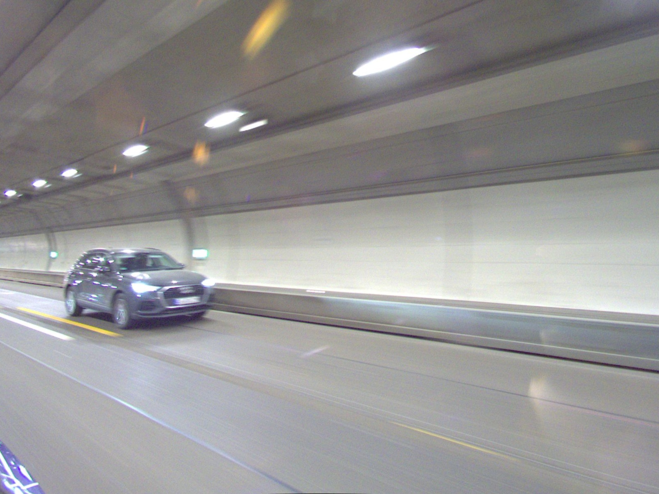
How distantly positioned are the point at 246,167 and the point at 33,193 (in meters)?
16.9

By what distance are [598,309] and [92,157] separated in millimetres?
16987

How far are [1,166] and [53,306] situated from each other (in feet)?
34.9

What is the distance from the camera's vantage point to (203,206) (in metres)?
18.4

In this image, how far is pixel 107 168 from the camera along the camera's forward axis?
17378 millimetres

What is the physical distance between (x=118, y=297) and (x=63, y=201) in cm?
2170

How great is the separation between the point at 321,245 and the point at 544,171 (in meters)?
7.37

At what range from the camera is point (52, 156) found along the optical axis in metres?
16.0

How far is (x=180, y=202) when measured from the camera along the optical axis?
63.4 ft

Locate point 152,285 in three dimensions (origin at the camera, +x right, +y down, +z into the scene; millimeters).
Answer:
(-4111, 866, 9492)

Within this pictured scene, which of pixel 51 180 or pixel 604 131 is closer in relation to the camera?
pixel 604 131

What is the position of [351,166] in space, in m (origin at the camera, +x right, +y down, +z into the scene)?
(0.68, -2.46, 12.84)

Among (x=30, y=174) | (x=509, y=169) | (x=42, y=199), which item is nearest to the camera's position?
(x=509, y=169)

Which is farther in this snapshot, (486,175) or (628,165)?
(486,175)

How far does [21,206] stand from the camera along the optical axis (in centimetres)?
2903

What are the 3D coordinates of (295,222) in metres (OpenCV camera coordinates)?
(-1.27, -0.89, 15.24)

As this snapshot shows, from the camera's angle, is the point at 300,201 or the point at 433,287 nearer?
the point at 433,287

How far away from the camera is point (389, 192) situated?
12483mm

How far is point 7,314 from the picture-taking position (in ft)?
32.9

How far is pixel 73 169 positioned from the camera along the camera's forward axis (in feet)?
56.7

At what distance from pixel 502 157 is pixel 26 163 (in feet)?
60.1

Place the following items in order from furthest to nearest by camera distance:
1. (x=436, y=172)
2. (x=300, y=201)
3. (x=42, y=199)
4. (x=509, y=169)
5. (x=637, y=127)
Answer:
(x=42, y=199) > (x=300, y=201) > (x=436, y=172) > (x=509, y=169) > (x=637, y=127)

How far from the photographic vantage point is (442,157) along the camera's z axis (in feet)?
36.3
